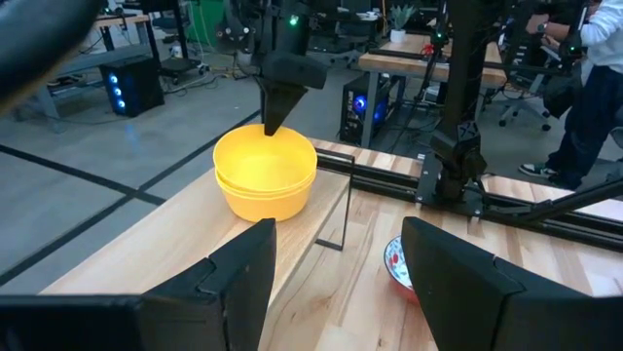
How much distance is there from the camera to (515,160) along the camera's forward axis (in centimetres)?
252.4

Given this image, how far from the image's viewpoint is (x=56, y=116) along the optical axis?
279.7 cm

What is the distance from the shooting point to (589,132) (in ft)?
5.75

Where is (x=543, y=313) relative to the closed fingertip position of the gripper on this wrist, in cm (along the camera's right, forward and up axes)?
(2.7, -5.9, -0.3)

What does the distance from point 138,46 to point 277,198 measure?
3.67 metres

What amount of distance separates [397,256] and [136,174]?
229.6 centimetres

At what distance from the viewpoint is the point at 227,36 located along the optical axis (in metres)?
0.33

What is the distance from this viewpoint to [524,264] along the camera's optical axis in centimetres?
51.8

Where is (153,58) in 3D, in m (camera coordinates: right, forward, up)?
(-1.644, 3.209, 1.238)

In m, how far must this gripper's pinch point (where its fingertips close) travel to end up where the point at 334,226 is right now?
0.48

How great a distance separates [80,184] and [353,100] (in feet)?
6.81

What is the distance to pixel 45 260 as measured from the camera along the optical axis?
1.60 m

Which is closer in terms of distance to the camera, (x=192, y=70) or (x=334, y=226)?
(x=334, y=226)

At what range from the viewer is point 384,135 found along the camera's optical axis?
2581 millimetres

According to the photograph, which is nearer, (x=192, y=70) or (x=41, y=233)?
(x=41, y=233)

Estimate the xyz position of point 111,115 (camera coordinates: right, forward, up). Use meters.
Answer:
(-2.042, 3.158, 0.639)

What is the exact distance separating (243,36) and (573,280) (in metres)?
0.60

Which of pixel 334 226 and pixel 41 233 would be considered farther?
pixel 41 233

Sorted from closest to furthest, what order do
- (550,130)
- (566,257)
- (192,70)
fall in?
(566,257) < (550,130) < (192,70)

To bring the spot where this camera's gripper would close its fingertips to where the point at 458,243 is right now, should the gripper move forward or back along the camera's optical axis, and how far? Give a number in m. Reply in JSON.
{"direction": "back", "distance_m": 0.026}

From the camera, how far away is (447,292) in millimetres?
78

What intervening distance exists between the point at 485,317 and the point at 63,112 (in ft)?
13.33

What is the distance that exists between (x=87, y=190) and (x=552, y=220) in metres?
2.49

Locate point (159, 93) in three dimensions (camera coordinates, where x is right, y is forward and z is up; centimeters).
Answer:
(-164.5, 333.8, 91.2)

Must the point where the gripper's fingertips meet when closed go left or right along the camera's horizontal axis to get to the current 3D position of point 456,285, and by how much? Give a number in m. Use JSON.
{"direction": "right", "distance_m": 0.024}

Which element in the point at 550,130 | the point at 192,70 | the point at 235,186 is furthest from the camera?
the point at 192,70

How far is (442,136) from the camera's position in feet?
1.86
